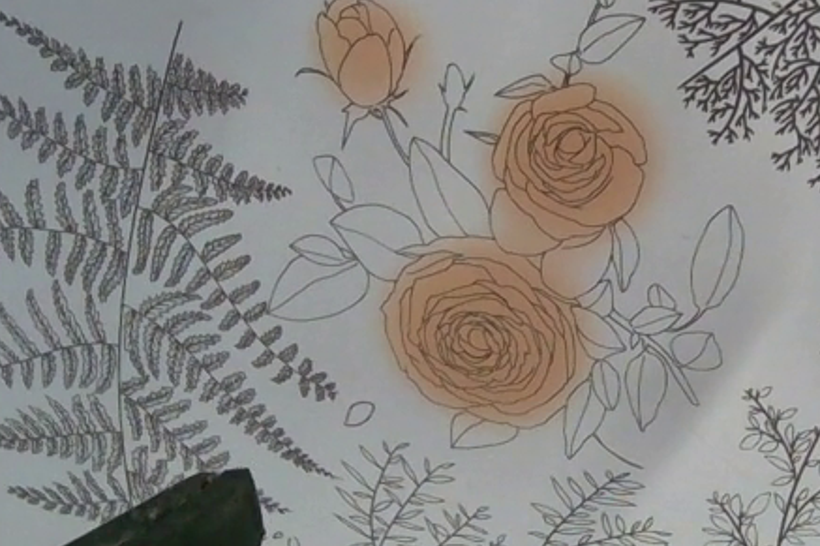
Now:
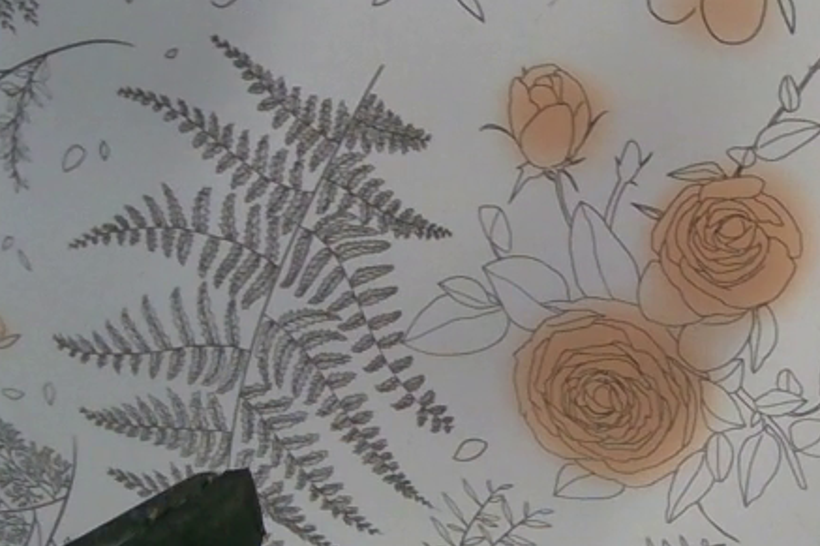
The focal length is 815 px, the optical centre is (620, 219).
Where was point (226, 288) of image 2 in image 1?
[79, 283]
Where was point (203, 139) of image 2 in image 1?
[17, 128]
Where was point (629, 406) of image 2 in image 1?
[506, 345]
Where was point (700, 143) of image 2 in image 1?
[522, 56]
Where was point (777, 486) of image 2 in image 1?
[669, 406]
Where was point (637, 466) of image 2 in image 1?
[526, 406]
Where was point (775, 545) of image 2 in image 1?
[679, 466]
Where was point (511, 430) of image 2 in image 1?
[395, 387]
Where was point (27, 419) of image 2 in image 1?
out of view
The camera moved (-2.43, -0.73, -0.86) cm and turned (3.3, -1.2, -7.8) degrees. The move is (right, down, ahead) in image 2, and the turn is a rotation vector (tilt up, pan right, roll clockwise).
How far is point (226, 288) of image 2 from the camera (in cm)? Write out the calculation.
Same point in image 1: (79, 283)
Lens distortion: small
Corrected for the turn = (79, 283) rotated by (-3.3, 1.2, 7.8) degrees = (95, 257)
Shift in x = 95 - 226 = -131 px
Pixels from centre = 95 - 620 = -525 px
Depth = (focal length · move right - pixels from centre · move ahead) / shift = (815 · (-2.43) - (-525) · (-0.86)) / (-131) = (-1980.45 - 451.5) / (-131) = -2431.95 / (-131) = 18.6 cm
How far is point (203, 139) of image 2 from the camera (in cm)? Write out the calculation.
Same point in image 1: (17, 128)
Lens distortion: too large to triangulate
Depth by eye ≈ 16.9 cm
